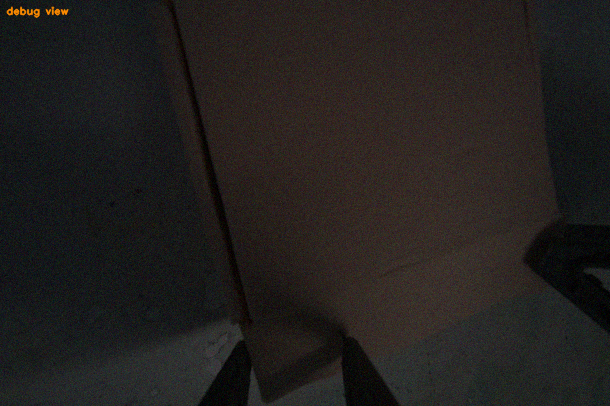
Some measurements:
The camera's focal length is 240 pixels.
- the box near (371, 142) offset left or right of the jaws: Right 3 cm
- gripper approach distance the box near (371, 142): 3 cm
